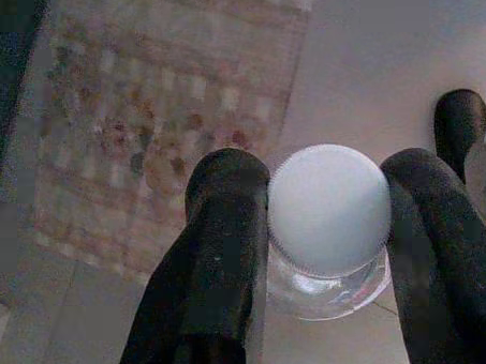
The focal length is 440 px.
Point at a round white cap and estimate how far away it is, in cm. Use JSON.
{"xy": [330, 208], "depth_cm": 8.8}
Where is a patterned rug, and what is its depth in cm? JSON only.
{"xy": [163, 77], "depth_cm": 68.1}
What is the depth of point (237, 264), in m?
0.062
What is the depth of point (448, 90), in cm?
59.7
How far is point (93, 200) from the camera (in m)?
0.744
